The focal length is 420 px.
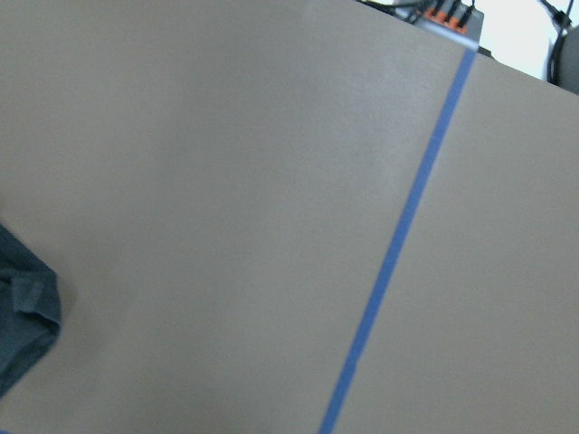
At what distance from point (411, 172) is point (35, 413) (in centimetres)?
32.0

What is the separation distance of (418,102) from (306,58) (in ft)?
0.316

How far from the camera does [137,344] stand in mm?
295

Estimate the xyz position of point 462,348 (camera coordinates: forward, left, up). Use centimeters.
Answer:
(31.5, -13.0, -10.0)

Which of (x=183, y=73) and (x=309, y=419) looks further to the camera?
(x=183, y=73)

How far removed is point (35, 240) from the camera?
11.71 inches

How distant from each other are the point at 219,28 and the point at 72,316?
0.241m

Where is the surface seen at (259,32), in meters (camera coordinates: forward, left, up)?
(0.330, 0.025, 0.145)

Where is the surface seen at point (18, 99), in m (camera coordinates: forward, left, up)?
(0.307, 0.201, 0.085)

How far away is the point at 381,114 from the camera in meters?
0.331

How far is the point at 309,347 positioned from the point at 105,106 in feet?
0.770

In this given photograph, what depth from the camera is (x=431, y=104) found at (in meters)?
0.336

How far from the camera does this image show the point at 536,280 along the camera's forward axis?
0.327 meters

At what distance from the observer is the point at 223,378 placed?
297 millimetres

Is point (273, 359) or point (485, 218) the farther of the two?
point (485, 218)

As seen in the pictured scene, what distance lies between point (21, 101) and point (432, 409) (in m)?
0.379

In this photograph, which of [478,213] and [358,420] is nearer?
[358,420]

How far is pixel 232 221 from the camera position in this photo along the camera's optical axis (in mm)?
311

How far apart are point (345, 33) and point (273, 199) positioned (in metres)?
0.147

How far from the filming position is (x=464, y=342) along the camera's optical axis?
316 mm

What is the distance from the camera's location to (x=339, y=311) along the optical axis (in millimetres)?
310
